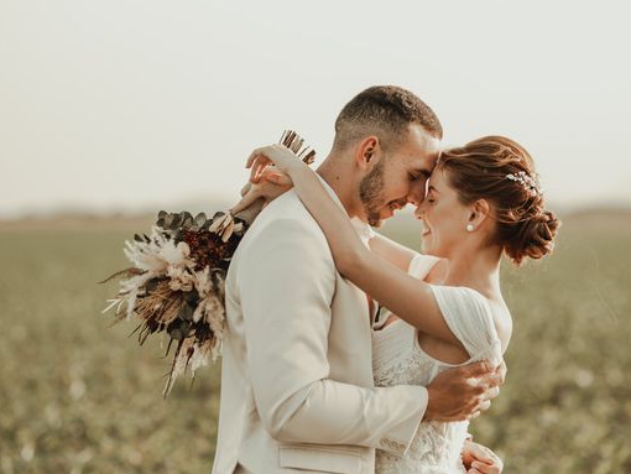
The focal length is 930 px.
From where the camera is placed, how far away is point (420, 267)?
3.62 meters

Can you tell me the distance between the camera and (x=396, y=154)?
320cm

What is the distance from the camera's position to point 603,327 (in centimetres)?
1546

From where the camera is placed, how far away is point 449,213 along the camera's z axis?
3.34 metres

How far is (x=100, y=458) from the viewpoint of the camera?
7.28 metres

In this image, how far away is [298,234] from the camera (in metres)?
2.84

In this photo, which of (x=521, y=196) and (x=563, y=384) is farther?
(x=563, y=384)

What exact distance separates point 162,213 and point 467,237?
1093mm

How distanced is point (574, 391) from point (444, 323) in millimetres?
8583

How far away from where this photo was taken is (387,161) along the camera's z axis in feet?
10.5

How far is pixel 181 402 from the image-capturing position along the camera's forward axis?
409 inches

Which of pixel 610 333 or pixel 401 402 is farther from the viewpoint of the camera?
pixel 610 333

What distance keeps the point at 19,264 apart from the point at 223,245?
116ft

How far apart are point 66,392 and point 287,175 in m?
8.59

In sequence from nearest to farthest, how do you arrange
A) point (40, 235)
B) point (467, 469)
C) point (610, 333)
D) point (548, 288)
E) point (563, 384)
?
point (467, 469) → point (563, 384) → point (610, 333) → point (548, 288) → point (40, 235)

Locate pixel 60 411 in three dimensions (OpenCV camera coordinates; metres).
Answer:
(-2.55, 1.74, 9.38)

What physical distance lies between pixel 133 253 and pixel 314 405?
0.98 meters

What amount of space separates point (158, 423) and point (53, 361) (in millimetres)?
4283

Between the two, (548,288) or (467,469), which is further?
(548,288)

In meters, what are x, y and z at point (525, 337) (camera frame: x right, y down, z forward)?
(3.32, 1.59, 14.69)

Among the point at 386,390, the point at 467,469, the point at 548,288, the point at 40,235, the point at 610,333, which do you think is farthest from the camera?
the point at 40,235

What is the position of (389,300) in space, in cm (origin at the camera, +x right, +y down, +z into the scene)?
(23, 20, 295)

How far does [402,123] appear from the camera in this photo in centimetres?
318
